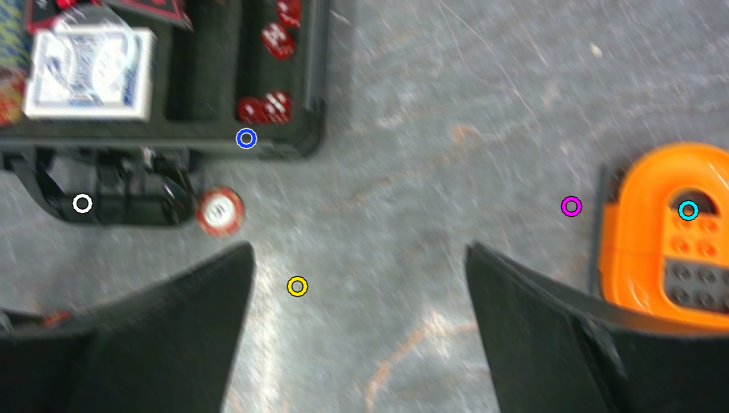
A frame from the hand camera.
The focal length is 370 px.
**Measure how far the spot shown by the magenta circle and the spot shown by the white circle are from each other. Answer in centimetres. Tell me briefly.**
About 38.5 centimetres apart.

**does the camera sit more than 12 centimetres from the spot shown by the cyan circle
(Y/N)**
Y

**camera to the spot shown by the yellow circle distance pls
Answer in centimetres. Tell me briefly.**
Close to 29.5 centimetres.

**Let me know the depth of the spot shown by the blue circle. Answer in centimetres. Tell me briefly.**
It's about 25.7 centimetres away.

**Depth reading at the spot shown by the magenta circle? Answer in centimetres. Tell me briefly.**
Estimated at 28.2 centimetres.

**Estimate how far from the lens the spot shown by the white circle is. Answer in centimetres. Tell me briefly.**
29.5 centimetres or so.

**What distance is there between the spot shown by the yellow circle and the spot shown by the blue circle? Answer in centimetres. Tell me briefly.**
Estimated: 12.1 centimetres.

